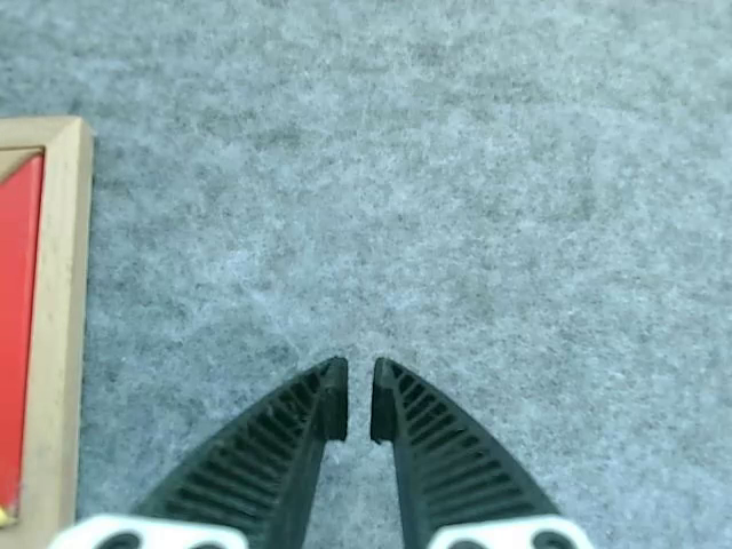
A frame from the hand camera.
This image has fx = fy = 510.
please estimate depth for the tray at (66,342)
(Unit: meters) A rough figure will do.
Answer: Approx. 0.14m.
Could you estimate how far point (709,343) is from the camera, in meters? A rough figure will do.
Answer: Approx. 0.15m.
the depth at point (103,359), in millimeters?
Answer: Approx. 142mm.
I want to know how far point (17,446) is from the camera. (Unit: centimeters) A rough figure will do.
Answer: Approx. 13cm.
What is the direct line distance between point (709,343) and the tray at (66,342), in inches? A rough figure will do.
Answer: Approx. 7in.
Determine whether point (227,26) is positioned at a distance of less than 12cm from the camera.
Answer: No.
